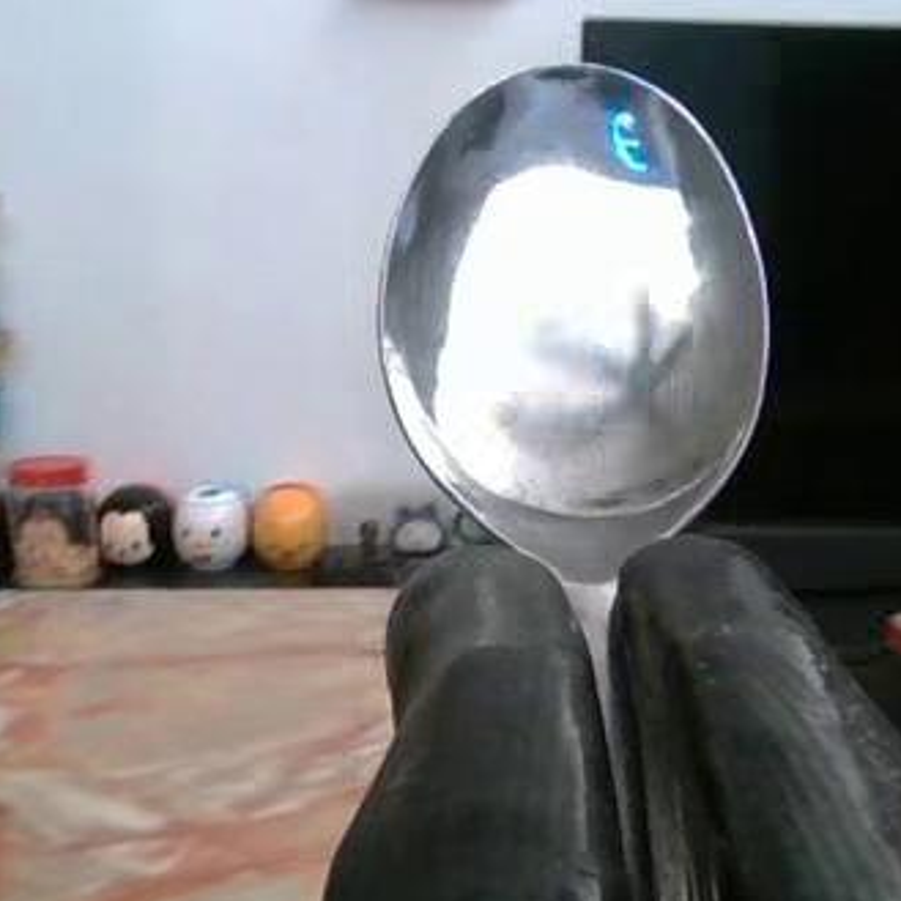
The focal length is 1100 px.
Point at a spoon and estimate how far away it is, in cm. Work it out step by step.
Location: (573, 299)
Edge pixels: (469, 511), (690, 117)
Apparent span = √((690 − 469)² + (511 − 117)²) = 452 px
True span ≈ 5.0 cm
Distance from the camera = focal length × true span / apparent span = 1100 × 5.0 / 452 = 12.2 cm
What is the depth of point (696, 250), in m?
0.116
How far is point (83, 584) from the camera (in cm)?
143.2
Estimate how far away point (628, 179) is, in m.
0.116
